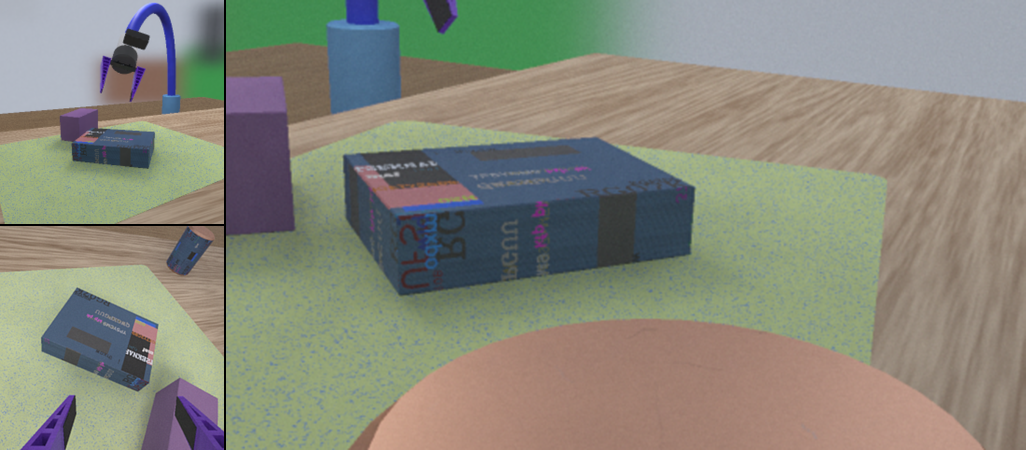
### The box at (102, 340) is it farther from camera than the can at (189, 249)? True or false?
false

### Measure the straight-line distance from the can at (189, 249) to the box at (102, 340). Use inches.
Estimated: 14 inches.

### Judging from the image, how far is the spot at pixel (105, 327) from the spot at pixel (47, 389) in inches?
Roughly 4 inches in a straight line.

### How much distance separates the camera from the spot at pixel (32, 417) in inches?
Depth: 8 inches.

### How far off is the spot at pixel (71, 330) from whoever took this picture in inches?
Maybe 10 inches.

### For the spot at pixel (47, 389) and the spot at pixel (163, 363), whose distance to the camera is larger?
The spot at pixel (163, 363) is deeper.

